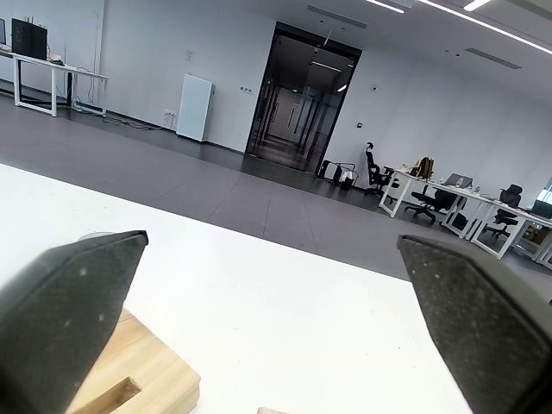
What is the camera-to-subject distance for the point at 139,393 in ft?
0.48

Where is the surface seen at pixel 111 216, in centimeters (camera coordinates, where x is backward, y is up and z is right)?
(-36.9, 0.6, -23.1)

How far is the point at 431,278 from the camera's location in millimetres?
78

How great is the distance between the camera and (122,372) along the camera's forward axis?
6.05 inches

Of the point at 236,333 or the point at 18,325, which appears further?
the point at 236,333

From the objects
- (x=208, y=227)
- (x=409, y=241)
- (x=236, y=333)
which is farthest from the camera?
(x=208, y=227)

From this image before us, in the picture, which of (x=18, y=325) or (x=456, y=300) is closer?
(x=18, y=325)

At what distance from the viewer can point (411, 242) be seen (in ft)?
0.30

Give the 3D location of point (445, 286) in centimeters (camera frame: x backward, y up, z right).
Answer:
(-7.2, -1.8, 4.6)

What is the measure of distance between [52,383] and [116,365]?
12.7cm

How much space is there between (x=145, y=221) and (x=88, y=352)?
1.146ft

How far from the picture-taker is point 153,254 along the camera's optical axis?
0.32m

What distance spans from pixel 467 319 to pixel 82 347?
9.3cm

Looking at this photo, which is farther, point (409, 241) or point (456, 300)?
point (409, 241)

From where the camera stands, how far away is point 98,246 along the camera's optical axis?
7.1 cm

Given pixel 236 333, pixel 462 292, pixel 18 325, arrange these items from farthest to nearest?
pixel 236 333 → pixel 462 292 → pixel 18 325

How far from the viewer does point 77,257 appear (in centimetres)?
6.1

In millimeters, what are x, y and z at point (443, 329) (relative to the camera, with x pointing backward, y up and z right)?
(-72, -30, 46)

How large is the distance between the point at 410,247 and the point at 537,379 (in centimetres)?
5.0

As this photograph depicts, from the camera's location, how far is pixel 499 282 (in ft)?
0.19

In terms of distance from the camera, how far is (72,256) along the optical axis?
0.06m
